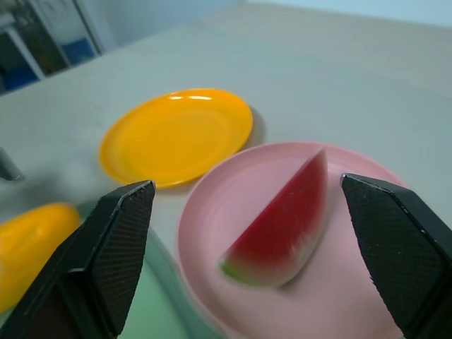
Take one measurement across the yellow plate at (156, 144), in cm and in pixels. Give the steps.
Real size: about 19.3 cm
Endpoints: (101, 163), (251, 113)
Apparent size = sqrt((251 - 101)^2 + (163 - 113)^2) = 158 px
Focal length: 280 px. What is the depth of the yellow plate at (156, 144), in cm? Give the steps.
Depth = focal length * real size / apparent size = 280 * 19.3 / 158 = 34.2 cm
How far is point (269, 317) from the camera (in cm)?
18.7
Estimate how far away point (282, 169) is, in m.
0.28
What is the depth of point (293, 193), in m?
0.19
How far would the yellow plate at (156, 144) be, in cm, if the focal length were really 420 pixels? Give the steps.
Depth = focal length * real size / apparent size = 420 * 19.3 / 158 = 51.3 cm
